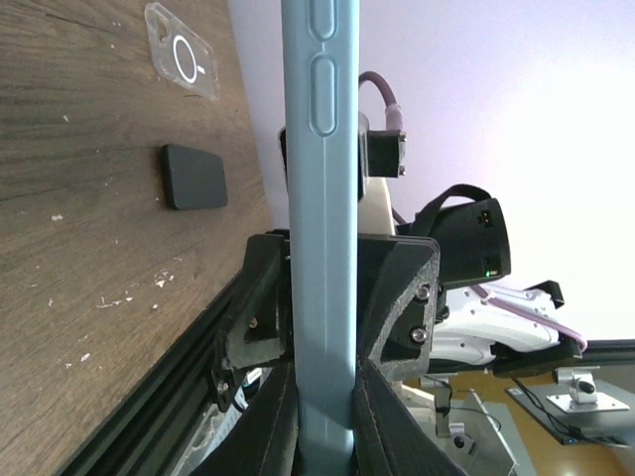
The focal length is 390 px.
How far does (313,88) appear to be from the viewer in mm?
65

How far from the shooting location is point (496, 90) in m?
0.679

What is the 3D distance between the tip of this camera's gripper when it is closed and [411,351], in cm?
10.0

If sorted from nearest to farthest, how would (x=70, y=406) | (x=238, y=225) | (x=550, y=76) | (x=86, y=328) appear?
(x=70, y=406), (x=86, y=328), (x=238, y=225), (x=550, y=76)

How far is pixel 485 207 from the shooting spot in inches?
10.63

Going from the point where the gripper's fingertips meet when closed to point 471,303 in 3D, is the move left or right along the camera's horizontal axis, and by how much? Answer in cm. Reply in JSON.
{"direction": "right", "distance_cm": 14.8}

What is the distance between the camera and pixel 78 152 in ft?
0.989

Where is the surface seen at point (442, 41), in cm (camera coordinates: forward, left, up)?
(66.8, -20.9, 34.7)

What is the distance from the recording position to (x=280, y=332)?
20.7 cm

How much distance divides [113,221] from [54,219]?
0.060m

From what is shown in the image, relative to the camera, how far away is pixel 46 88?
27.8 cm

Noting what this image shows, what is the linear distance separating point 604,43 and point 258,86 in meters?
0.594

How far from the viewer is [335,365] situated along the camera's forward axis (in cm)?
7.7

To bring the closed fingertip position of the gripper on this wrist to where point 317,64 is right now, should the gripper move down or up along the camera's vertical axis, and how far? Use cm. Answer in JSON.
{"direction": "up", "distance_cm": 6.4}

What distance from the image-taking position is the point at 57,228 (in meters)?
0.275

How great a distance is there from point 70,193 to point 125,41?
179 mm

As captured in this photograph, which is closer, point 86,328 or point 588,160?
point 86,328

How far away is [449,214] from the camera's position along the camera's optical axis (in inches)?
10.91

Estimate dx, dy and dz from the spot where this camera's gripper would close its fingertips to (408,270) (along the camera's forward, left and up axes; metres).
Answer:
(0.073, -0.037, 0.022)

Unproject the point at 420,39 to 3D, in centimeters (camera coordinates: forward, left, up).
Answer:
(67.3, -17.2, 35.3)

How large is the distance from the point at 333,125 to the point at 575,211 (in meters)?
0.809

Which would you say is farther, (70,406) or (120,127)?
(120,127)

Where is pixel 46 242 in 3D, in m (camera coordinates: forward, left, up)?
(0.266, 0.190, -0.001)

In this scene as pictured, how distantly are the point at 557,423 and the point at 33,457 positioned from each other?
747 millimetres

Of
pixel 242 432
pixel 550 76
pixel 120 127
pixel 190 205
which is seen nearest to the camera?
pixel 242 432

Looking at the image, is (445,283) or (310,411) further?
(445,283)

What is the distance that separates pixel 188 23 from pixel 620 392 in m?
1.043
